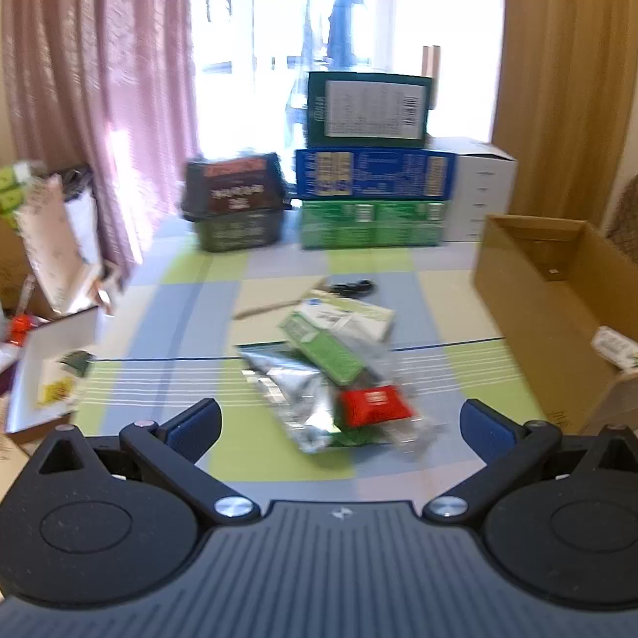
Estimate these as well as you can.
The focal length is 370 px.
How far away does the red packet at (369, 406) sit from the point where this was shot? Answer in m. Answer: 0.340 metres
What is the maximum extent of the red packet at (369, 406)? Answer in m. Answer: 0.059 metres
